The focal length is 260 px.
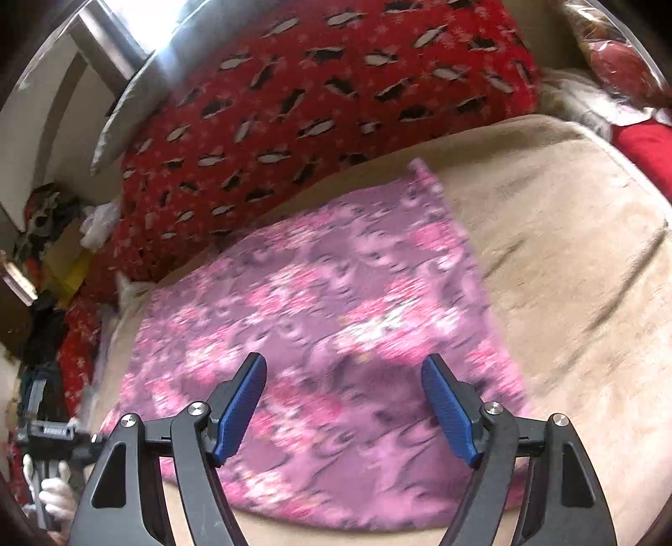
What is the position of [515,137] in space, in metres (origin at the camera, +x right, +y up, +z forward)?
(0.173, 0.146, 0.181)

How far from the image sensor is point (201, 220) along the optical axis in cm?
41.8

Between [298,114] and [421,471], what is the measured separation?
38.1 cm

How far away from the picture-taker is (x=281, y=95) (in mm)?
264

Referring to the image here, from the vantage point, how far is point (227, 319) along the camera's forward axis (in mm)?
213

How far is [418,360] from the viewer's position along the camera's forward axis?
125mm

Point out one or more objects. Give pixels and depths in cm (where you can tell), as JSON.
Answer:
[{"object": "red penguin-print pillow", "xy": [319, 93], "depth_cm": 26.3}, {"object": "beige blanket", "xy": [567, 260]}, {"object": "pink-and-purple patterned cloth", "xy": [319, 302], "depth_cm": 17.3}]

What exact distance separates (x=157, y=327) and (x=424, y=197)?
358mm

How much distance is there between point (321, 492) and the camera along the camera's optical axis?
10.7 centimetres

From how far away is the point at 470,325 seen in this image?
0.124m

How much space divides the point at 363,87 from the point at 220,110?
0.198 metres

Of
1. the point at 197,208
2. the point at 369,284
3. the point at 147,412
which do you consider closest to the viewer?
the point at 369,284

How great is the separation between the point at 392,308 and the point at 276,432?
10.7cm

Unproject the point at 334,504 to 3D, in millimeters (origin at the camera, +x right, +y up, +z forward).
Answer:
(-4, -117, 100)

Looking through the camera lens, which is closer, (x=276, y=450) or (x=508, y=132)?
(x=276, y=450)

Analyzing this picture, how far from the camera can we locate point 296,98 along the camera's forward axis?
0.879ft

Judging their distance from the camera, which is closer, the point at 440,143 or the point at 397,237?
the point at 397,237

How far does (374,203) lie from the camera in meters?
0.218
